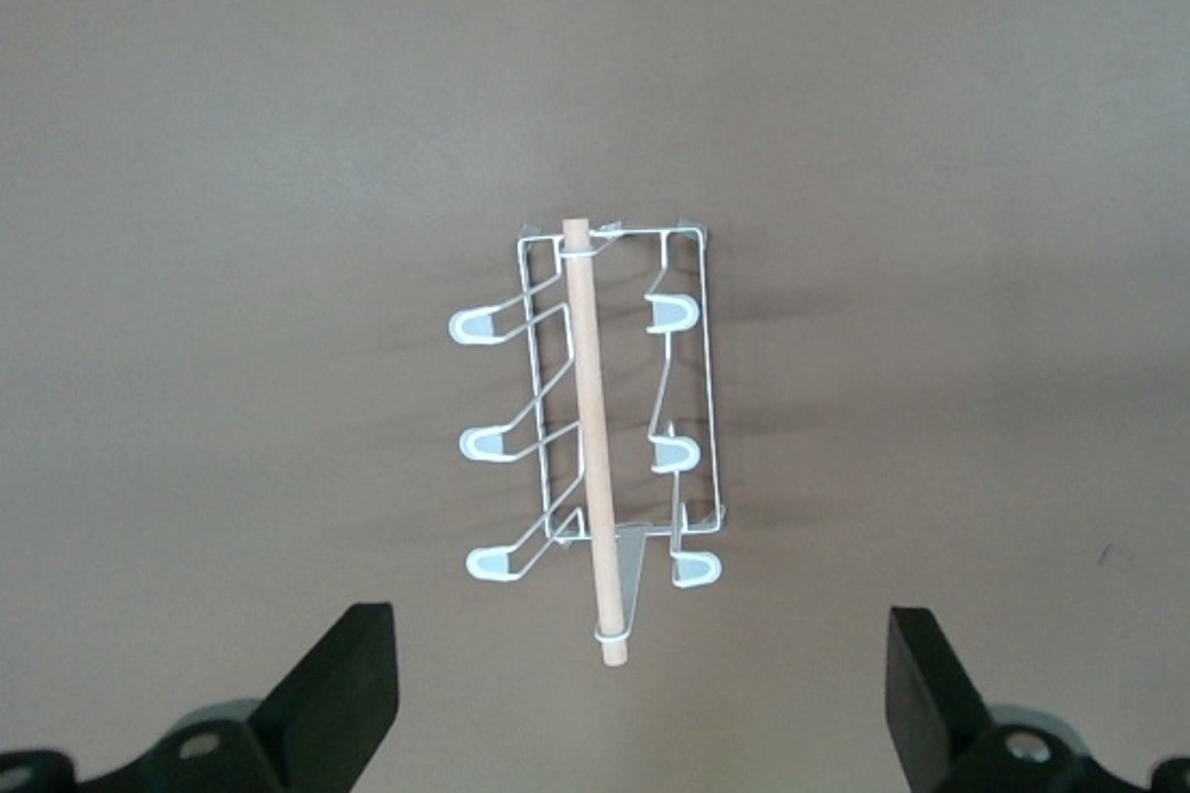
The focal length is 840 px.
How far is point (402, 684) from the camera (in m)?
0.665
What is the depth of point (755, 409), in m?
0.622
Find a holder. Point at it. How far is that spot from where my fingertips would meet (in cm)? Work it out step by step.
Where the fingertips would meet: pixel (641, 657), depth ≈ 16.4 cm
Holder: pixel (602, 441), depth ≈ 44.8 cm
Ahead = object depth - fingertip depth = 44.8 - 16.4 = 28.4 cm
Right of the fingertips ≈ -3.9 cm
Down from the fingertips ≈ -0.9 cm
Straight-line distance = √(ahead² + right² + down²) = √(28.4² + (-3.9)² + (-0.9)²) = 28.7 cm
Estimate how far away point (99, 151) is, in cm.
59.5
